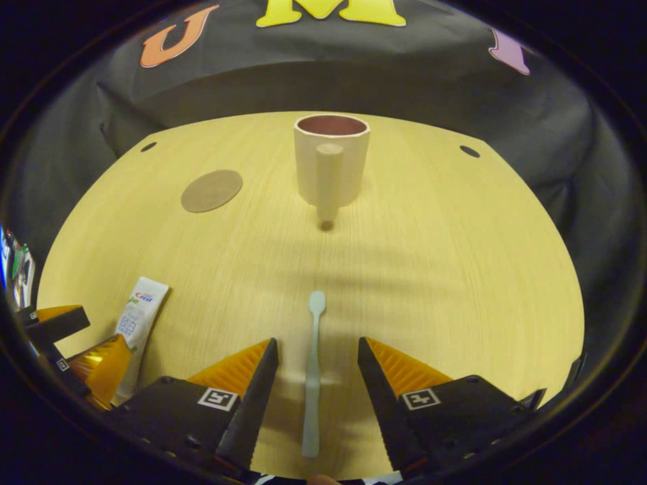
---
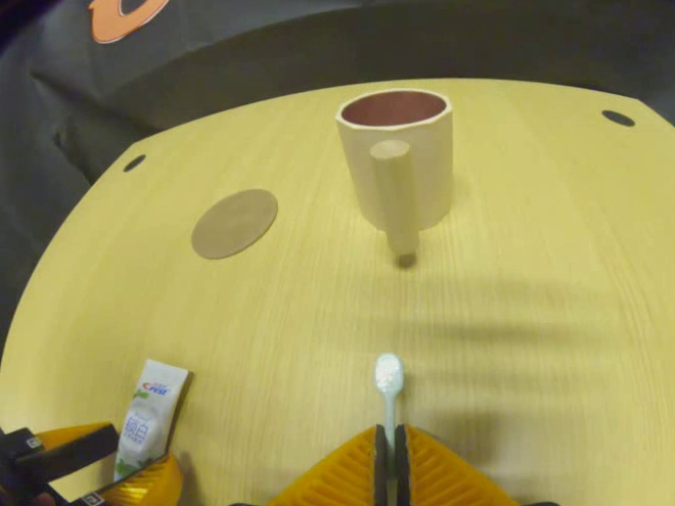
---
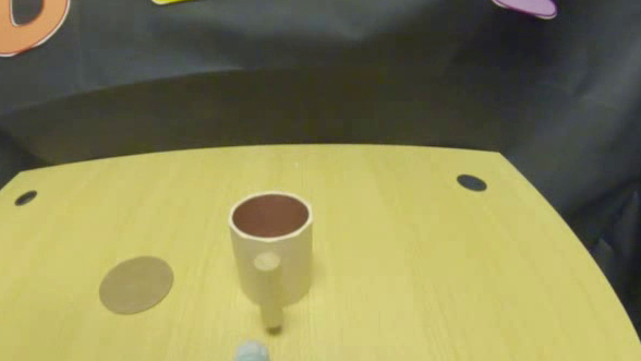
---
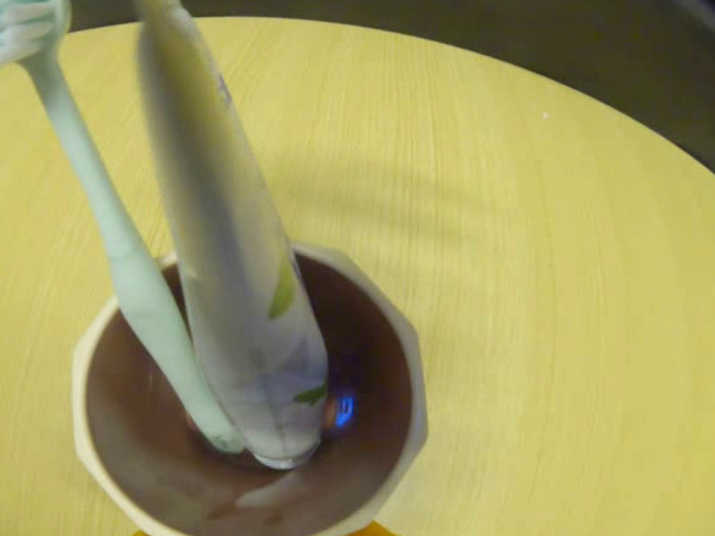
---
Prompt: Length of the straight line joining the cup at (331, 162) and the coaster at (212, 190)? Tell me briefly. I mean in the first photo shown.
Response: Looks like 19.3 centimeters.

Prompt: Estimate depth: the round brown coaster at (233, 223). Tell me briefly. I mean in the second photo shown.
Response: Around 32.9 centimeters.

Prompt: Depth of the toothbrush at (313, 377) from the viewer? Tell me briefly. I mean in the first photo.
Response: It's 14.1 centimeters away.

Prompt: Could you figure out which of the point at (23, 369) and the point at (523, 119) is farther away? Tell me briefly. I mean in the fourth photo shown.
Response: The point at (523, 119).

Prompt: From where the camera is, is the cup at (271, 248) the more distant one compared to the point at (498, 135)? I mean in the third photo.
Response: No

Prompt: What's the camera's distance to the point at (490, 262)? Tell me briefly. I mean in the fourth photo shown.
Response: It's roughly 28.2 centimeters from the lens.

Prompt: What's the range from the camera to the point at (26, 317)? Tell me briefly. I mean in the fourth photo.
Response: I'd say 20.4 centimeters.

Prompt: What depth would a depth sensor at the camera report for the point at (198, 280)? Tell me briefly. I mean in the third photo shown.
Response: Around 36.9 centimeters.

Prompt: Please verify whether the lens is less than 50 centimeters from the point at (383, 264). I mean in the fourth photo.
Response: Yes

